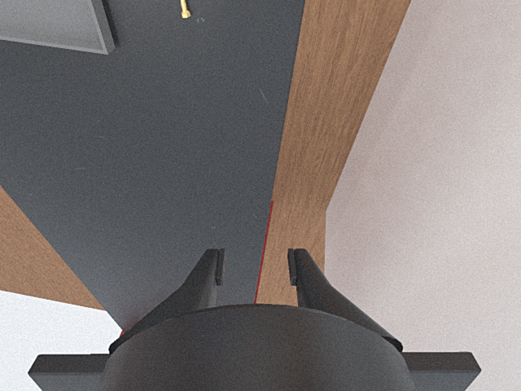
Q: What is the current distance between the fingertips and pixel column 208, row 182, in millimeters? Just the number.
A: 389
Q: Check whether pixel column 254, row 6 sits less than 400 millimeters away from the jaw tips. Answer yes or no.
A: Yes
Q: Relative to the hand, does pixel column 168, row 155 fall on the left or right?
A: left
